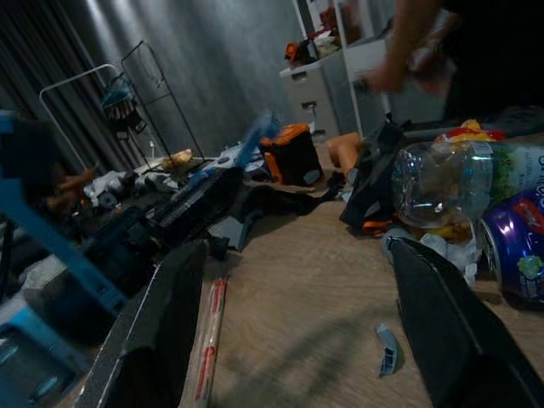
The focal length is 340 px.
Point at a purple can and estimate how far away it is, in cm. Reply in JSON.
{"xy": [512, 227], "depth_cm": 22.3}
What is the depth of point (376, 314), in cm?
27.3
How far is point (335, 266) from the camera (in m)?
0.34
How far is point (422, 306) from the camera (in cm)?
8.4
